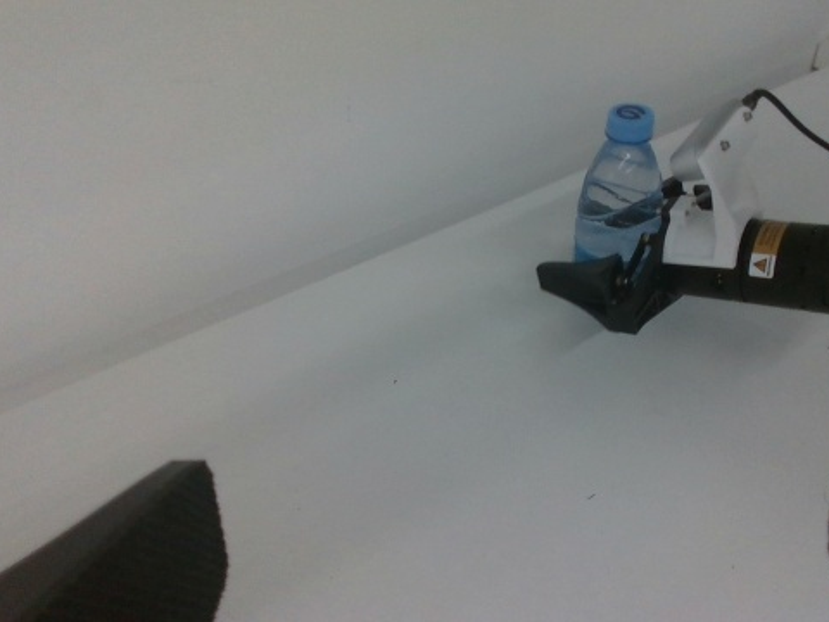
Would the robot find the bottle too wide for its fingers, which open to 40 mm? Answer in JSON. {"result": true}
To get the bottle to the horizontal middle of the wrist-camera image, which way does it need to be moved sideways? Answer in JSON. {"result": "left"}
